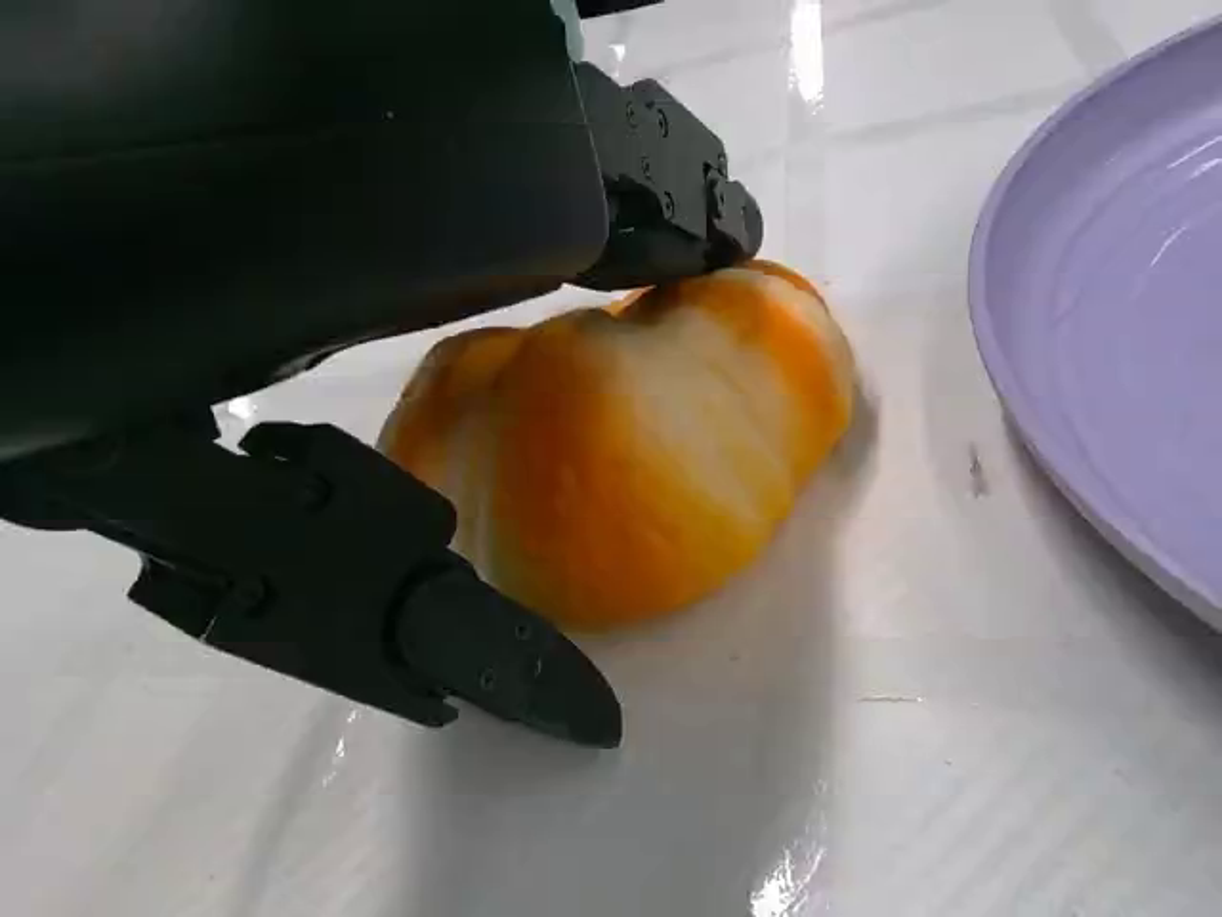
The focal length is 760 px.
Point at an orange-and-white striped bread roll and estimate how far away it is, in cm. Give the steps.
Pixel: (631, 461)
Edge pixels: (593, 308), (668, 614)
Apparent span = sqrt((668 - 593)**2 + (614 - 308)**2) = 315 px
Real span ~ 5.6 cm
Depth = focal length * real span / apparent span = 760 * 5.6 / 315 = 13.5 cm
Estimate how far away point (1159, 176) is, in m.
0.166
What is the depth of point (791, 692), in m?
0.131
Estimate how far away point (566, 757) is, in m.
0.137
